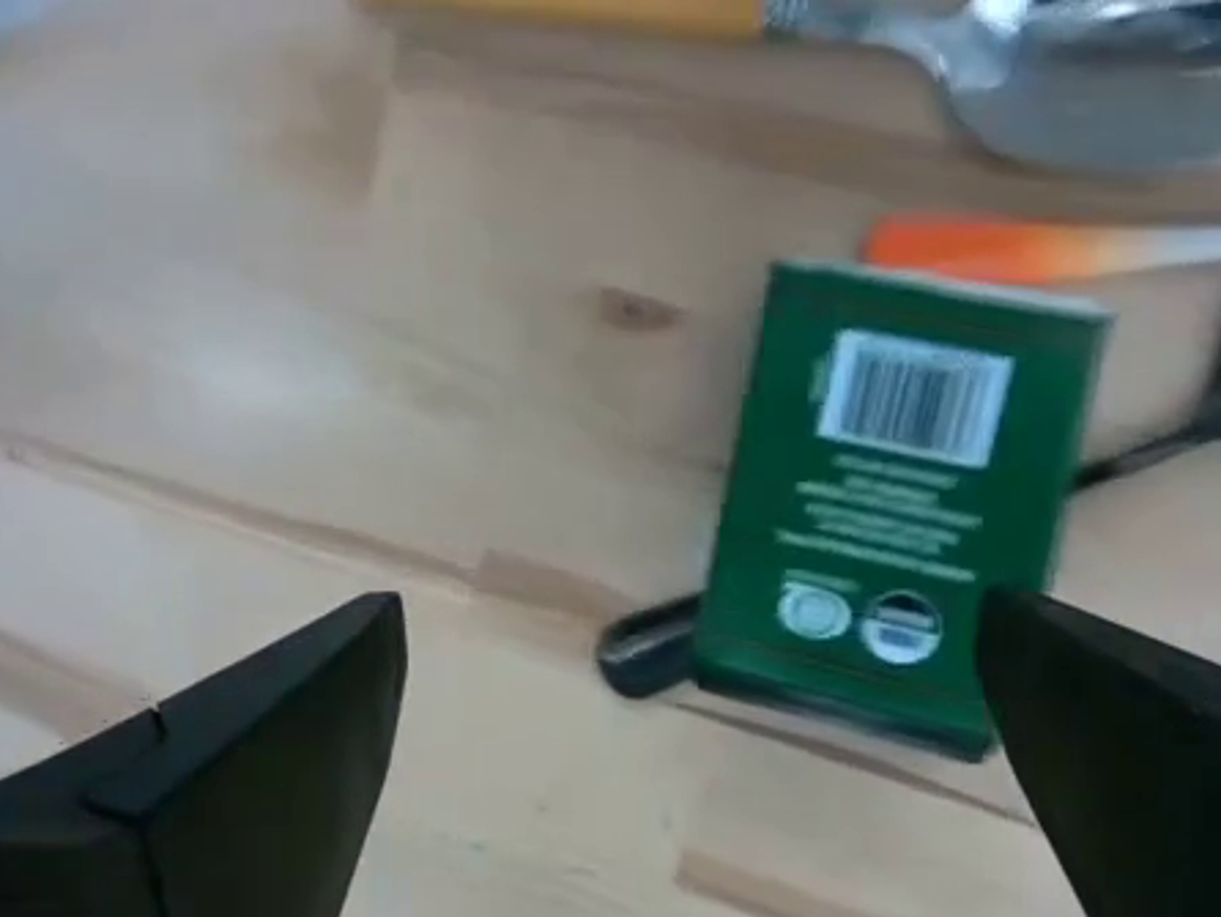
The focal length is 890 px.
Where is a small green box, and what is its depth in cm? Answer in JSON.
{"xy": [893, 507], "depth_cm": 15.8}
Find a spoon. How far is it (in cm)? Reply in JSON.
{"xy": [1140, 67], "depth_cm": 15.1}
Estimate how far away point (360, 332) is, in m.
0.210
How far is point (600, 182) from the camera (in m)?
0.193
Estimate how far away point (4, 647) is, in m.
0.246
